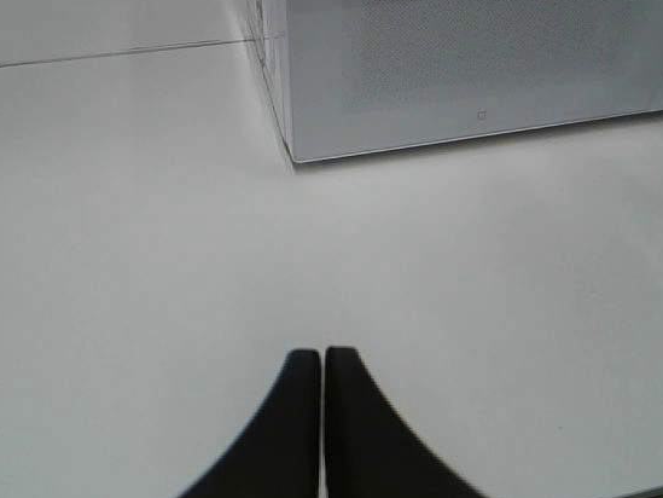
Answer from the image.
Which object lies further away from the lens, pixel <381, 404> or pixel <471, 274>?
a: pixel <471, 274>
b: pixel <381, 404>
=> a
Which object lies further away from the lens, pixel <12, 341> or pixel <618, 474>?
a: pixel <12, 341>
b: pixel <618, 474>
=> a
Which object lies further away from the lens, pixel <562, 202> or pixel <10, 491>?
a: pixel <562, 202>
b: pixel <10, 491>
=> a
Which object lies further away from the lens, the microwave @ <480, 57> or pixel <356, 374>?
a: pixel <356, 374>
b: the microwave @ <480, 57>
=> b
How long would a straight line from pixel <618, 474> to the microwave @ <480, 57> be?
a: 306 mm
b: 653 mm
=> a
